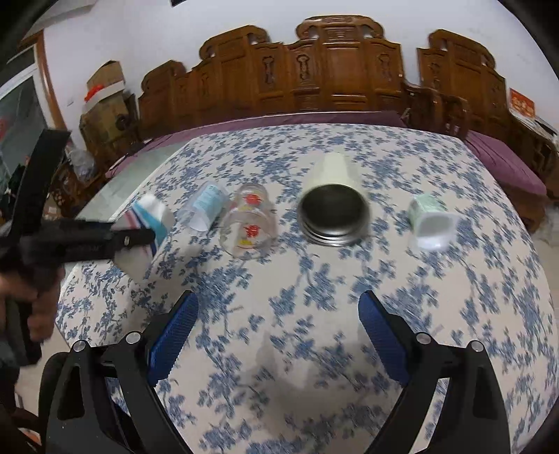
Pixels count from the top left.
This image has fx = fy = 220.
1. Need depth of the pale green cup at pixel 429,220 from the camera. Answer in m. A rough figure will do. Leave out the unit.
0.21
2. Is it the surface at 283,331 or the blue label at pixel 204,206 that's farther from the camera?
blue label at pixel 204,206
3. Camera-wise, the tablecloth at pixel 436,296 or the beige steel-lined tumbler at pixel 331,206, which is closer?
tablecloth
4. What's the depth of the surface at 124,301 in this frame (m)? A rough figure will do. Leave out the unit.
0.26
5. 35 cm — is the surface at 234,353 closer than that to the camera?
Yes.
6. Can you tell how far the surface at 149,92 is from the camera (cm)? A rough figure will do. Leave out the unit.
133
